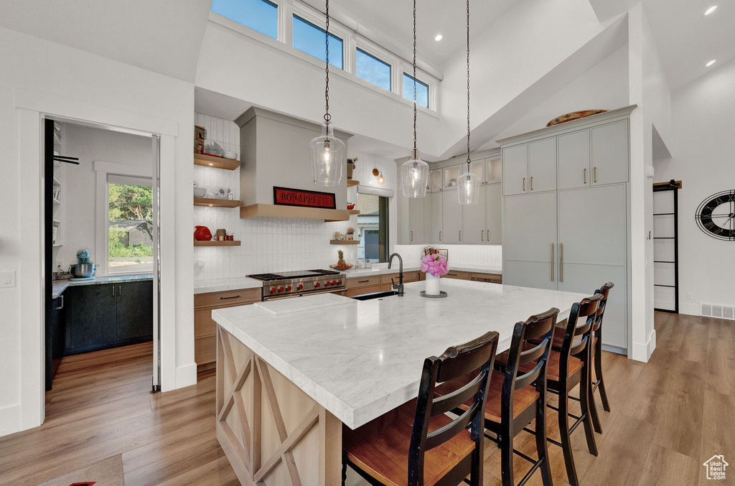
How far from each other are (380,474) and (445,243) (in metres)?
4.81

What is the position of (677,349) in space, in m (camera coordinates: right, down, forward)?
(3.62, 1.24, 3.73)

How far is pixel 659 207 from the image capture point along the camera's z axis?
18.6 ft

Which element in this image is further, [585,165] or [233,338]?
[585,165]

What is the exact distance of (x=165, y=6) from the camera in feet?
7.66

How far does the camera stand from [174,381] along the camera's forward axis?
9.14 ft

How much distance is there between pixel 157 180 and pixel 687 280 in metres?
7.77

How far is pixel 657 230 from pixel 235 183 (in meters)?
7.01

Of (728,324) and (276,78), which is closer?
(276,78)

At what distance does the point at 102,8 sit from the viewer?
220 cm

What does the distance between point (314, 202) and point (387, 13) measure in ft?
8.76

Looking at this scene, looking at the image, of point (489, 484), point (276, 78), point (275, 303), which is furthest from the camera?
point (276, 78)

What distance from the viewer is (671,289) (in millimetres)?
5586

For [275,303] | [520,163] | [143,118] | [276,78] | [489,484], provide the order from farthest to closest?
[520,163] → [276,78] → [143,118] → [275,303] → [489,484]

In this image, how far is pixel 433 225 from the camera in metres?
5.77

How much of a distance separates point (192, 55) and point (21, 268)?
6.62 feet

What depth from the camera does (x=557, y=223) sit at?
397 cm

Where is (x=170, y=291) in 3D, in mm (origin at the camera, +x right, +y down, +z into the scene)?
(-1701, 415, 2762)

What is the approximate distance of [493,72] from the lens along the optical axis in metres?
4.68

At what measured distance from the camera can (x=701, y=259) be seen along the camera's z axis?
207 inches

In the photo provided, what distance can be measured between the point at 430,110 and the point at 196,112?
11.1ft

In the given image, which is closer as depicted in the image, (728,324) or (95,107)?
(95,107)

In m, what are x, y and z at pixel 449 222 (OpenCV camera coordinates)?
(1.42, -0.35, 5.51)
